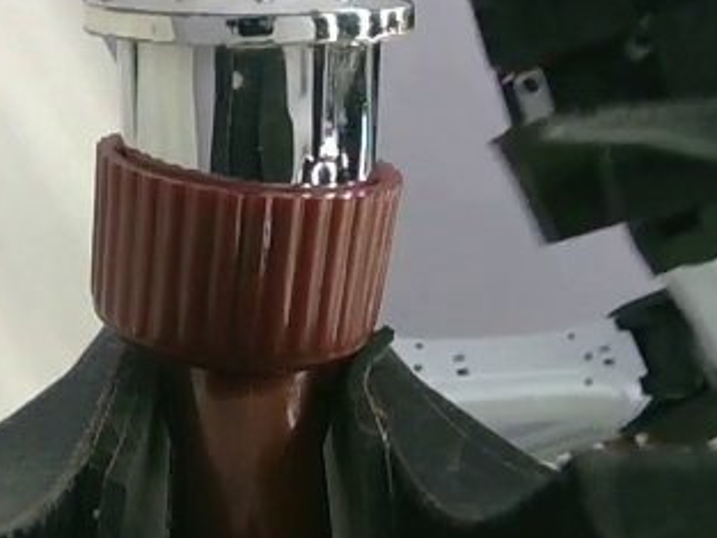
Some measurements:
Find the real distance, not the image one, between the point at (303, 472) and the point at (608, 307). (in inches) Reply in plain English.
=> Estimated: 31.7 inches.
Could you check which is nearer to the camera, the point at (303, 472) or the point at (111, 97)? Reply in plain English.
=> The point at (303, 472) is the nearer one.
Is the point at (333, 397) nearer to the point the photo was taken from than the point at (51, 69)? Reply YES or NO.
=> YES
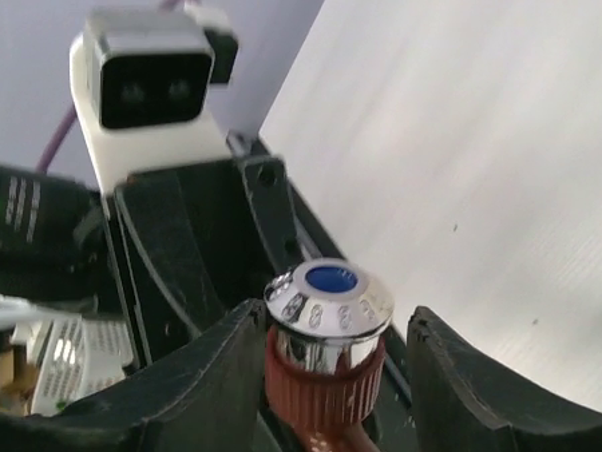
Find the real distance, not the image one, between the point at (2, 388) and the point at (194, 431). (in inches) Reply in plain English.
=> Estimated: 137.8 inches.
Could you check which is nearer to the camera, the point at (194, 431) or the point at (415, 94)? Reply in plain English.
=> The point at (194, 431) is the nearer one.
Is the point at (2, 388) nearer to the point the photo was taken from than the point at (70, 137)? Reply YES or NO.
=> NO
